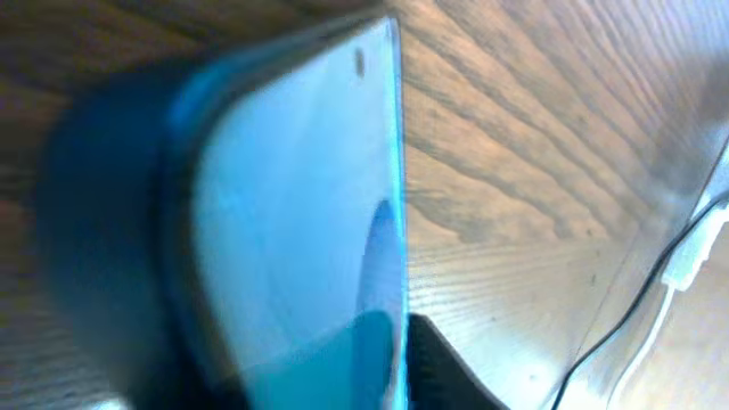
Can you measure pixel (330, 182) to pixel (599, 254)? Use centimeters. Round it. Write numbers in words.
Twenty-four centimetres
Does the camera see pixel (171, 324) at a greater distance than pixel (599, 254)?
No
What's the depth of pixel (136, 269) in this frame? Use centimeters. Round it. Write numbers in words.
Seven centimetres
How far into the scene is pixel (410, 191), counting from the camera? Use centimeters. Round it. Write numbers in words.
Eleven centimetres
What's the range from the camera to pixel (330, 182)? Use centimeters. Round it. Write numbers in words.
Nine centimetres
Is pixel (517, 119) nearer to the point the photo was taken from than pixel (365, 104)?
No
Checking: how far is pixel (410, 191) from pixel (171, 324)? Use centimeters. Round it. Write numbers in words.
Seven centimetres
